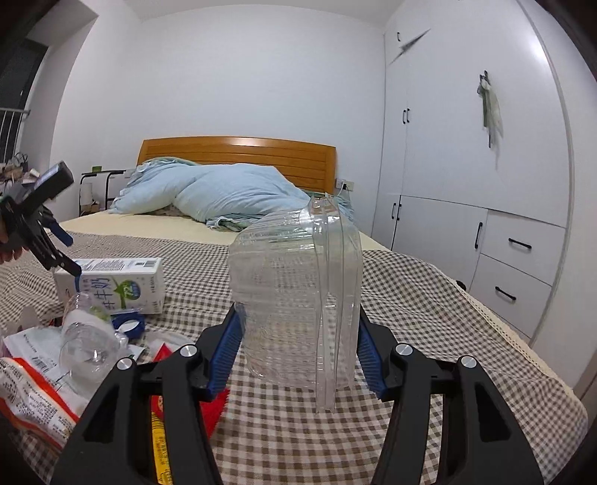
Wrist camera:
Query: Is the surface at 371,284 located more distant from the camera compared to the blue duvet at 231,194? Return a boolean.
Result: False
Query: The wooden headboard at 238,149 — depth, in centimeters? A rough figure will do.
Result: 172
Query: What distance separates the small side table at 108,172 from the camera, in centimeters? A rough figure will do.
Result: 136
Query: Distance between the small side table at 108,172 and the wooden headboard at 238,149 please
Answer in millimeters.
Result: 1165
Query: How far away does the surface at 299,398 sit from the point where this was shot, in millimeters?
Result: 201
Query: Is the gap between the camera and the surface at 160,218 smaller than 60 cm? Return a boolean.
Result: False
